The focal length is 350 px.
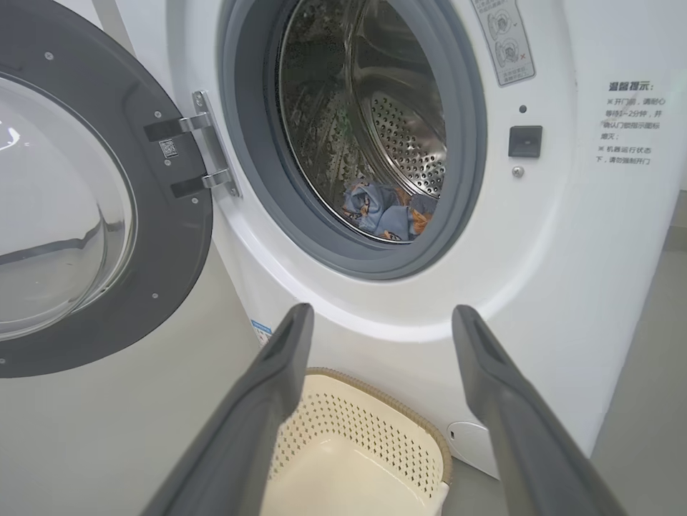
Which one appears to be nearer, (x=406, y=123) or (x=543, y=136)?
(x=543, y=136)

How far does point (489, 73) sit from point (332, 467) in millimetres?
587

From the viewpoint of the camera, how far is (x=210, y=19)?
415mm

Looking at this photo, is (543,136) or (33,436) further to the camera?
(33,436)

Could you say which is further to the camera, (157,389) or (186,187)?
(157,389)

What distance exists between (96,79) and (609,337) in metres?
0.587

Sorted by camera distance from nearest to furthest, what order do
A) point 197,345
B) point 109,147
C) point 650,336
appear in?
1. point 109,147
2. point 650,336
3. point 197,345

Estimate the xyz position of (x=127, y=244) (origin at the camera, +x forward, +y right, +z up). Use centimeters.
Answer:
(49.1, -29.1, 1.7)

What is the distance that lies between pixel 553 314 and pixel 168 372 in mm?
837

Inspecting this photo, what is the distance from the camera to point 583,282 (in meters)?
0.255

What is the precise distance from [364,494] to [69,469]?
537 millimetres

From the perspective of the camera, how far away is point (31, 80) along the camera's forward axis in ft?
1.313

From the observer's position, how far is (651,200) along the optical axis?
0.672 feet

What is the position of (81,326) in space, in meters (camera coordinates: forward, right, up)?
(0.506, -0.369, -0.097)

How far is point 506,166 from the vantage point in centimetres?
27.4

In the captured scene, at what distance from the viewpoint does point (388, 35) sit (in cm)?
66.6

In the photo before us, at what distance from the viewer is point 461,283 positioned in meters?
0.357

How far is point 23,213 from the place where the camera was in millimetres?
420

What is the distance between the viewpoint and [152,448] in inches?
25.09

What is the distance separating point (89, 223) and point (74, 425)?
53.0 centimetres

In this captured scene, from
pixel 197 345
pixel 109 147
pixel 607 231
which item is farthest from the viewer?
pixel 197 345

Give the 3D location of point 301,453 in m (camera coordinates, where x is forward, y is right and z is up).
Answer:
(0.583, -0.074, -0.337)

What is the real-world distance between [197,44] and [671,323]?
968 mm
